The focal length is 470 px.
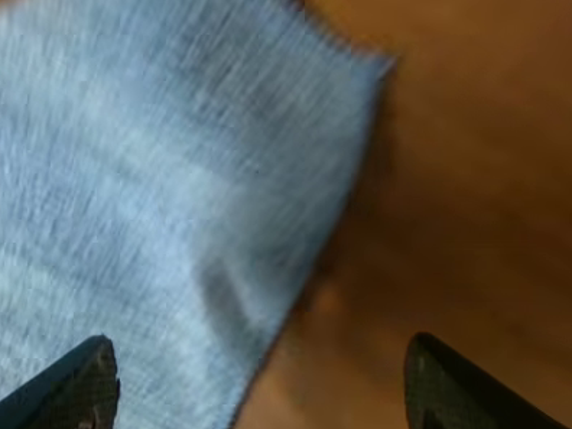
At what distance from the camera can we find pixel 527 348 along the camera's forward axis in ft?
0.41

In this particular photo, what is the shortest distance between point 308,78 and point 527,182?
0.06 m

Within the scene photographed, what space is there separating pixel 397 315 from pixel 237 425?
0.180 feet

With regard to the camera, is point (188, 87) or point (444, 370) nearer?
point (444, 370)

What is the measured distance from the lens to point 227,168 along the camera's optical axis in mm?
126

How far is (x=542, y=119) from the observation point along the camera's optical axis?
0.392 feet

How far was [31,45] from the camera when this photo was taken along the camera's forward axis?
0.13 m

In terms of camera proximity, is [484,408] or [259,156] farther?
[259,156]

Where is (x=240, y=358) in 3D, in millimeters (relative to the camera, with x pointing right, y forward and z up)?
(-13, 131, -40)

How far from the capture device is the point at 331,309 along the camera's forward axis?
0.422 feet

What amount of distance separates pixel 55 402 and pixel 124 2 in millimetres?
105

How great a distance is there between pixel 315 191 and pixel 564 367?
77 mm

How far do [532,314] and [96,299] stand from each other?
11.9cm

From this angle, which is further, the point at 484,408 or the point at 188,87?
the point at 188,87

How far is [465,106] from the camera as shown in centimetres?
12.1

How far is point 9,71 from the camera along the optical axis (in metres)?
0.13

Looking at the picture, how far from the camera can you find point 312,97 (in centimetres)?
12.4

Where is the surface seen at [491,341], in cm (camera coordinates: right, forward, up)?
(5.3, 12.6, -3.3)

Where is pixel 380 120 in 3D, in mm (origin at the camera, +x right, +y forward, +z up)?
(24, 123, 24)

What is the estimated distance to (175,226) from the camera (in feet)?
0.42

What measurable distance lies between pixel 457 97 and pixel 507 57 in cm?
1.5
